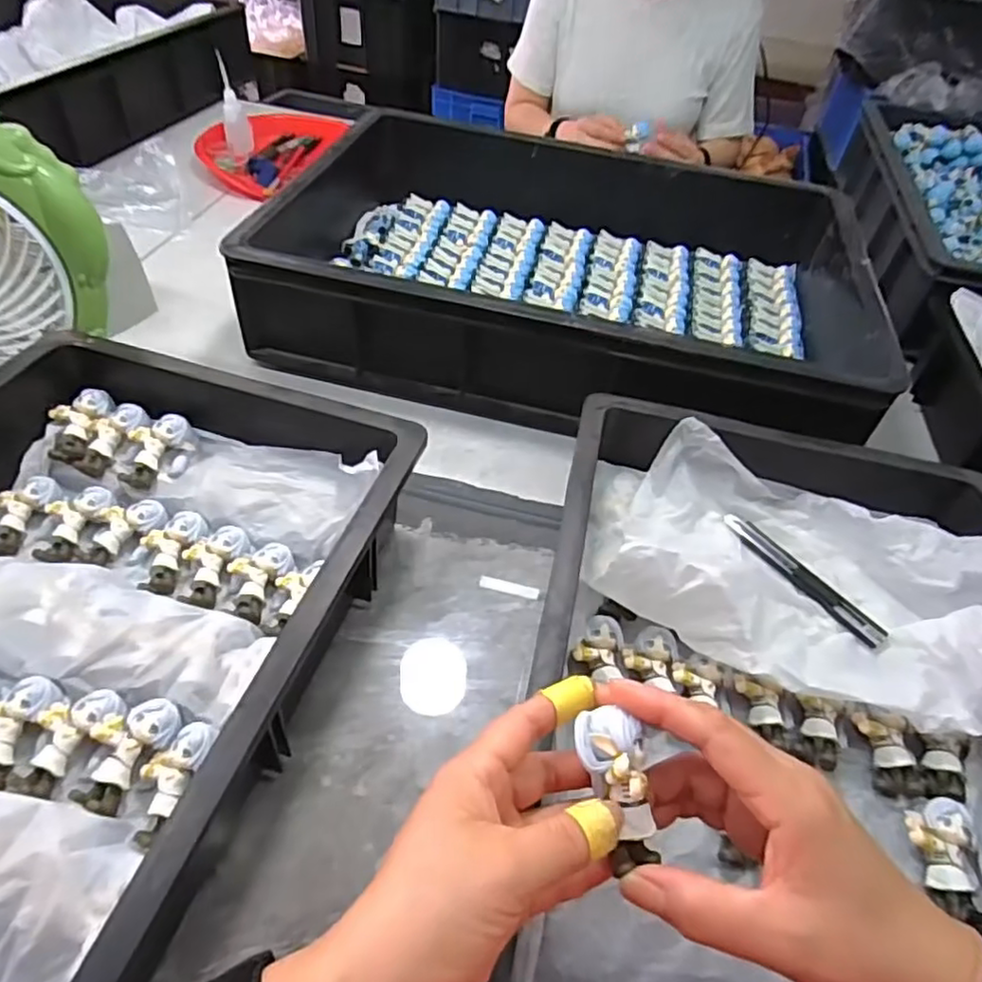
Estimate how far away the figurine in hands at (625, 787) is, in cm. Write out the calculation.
Edges: (599, 707), (648, 865)
Physical size ≈ 6.7 cm
Apparent size = √((648 − 599)² + (865 − 707)²) = 165 px
Focal length ≈ 650 px
Depth = focal length × physical size ÷ apparent size = 650 × 6.7 ÷ 165 = 26.4 cm
